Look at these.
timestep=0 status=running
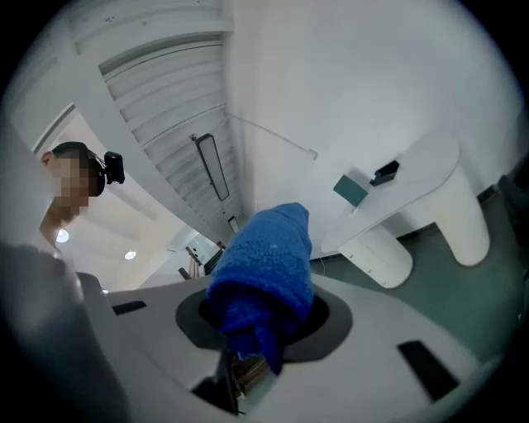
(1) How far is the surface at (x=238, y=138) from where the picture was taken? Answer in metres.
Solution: Looking through the camera, the surface at (x=238, y=138) is about 1.63 m away.
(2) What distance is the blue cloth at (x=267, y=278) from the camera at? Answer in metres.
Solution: Seen from the camera, the blue cloth at (x=267, y=278) lies at a depth of 0.06 m.
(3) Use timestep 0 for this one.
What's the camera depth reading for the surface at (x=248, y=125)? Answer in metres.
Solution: Relative to the camera, the surface at (x=248, y=125) sits at a depth of 1.32 m.
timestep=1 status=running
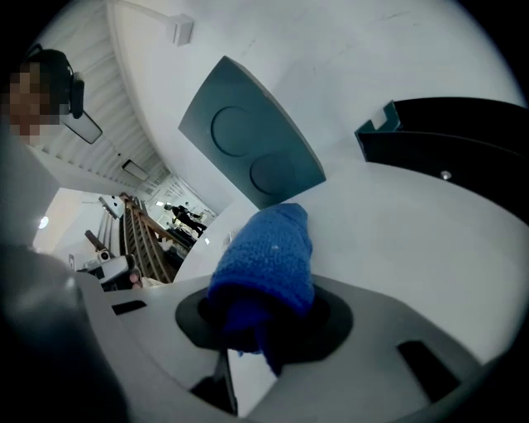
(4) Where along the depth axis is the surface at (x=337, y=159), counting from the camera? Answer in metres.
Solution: The distance from the camera to the surface at (x=337, y=159) is 0.21 m.
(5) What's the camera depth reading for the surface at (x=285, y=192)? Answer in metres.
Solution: By my estimate, the surface at (x=285, y=192) is 0.23 m from the camera.
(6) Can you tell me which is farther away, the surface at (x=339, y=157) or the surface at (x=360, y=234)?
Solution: In terms of distance to the camera, between the surface at (x=339, y=157) and the surface at (x=360, y=234) the larger belongs to the surface at (x=339, y=157).
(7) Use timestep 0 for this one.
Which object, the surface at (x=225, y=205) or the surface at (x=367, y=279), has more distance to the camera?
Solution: In terms of distance to the camera, between the surface at (x=225, y=205) and the surface at (x=367, y=279) the larger belongs to the surface at (x=225, y=205).
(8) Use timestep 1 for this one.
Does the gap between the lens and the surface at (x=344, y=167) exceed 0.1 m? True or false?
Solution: true
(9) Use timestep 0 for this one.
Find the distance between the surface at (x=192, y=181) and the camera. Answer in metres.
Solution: From where the picture was taken, the surface at (x=192, y=181) is about 1.74 m away.
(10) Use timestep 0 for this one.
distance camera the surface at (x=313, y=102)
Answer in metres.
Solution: Seen from the camera, the surface at (x=313, y=102) lies at a depth of 0.73 m.
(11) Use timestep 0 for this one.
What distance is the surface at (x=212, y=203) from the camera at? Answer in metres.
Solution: Looking through the camera, the surface at (x=212, y=203) is about 2.50 m away.
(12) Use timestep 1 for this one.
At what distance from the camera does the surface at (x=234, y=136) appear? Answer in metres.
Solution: The surface at (x=234, y=136) is at a depth of 0.17 m.
